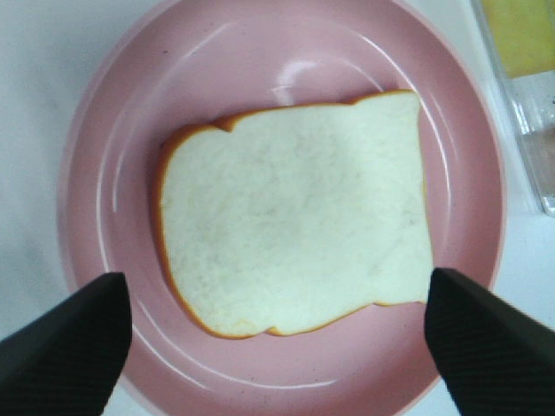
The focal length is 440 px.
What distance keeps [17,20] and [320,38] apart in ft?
0.419

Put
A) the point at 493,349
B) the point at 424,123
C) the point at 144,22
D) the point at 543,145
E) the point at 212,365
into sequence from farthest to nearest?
the point at 543,145 > the point at 424,123 > the point at 212,365 > the point at 144,22 > the point at 493,349

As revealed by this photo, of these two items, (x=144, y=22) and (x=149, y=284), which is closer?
(x=144, y=22)

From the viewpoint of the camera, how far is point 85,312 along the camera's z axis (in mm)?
95

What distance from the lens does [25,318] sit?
0.592 ft

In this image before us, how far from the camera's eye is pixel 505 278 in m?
0.279

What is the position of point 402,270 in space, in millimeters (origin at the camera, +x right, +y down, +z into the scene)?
(61, 30, 216)

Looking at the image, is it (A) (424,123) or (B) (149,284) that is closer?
(B) (149,284)

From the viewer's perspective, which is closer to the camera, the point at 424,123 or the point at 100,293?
the point at 100,293

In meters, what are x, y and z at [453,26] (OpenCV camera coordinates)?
(0.101, -0.105, 0.249)

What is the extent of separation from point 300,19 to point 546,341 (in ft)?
0.537

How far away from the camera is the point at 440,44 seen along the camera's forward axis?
204mm

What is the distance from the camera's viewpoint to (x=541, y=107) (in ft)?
0.813

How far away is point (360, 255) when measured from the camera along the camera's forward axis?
0.205 meters

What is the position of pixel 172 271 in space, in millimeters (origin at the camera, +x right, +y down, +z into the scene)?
(-42, 25, 176)

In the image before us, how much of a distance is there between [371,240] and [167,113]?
0.109 meters

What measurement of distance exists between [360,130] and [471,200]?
0.080 meters

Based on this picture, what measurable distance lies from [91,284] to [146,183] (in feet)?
0.264

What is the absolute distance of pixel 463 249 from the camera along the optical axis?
0.782 feet

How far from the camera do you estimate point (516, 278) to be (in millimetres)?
282

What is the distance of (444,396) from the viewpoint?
26.7 cm

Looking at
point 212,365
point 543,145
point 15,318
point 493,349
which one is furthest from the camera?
point 543,145

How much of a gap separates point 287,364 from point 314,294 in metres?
0.044
